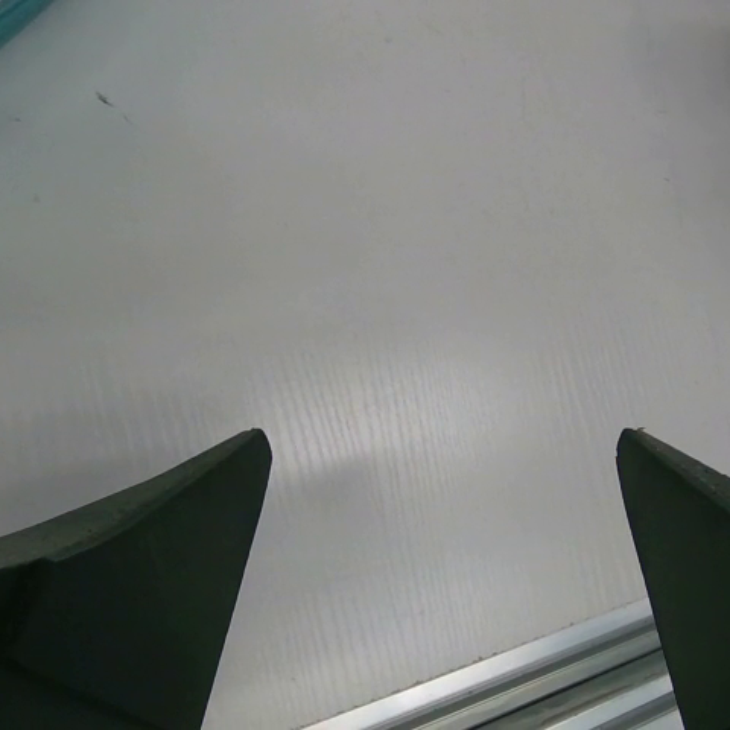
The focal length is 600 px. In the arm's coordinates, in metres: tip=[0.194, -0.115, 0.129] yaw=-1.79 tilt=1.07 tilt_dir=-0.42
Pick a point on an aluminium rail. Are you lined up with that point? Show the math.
Aluminium rail: pixel (566, 669)
Where the gripper would land, going straight down: (349, 453)
Offset right in the image ≈ 0.112 m
Offset up in the image ≈ -0.105 m
Image right, in the arm's axes = (cos(yaw), sin(yaw)) = (cos(-1.79), sin(-1.79)) = (-0.217, -0.976)
Image up, in the arm's axes = (-sin(yaw), cos(yaw)) = (0.976, -0.217)
Move = offset right · image right + offset up · image up = 0.112 · (-0.217, -0.976) + (-0.105) · (0.976, -0.217) = (-0.127, -0.087) m
Target = tip + move = (0.194, -0.115) + (-0.127, -0.087) = (0.067, -0.202) m
Length of the move = √((-0.127)² + (-0.087)²) = 0.154 m
Lined up (within 0.02 m)? 0.154 ≥ 0.02, so no
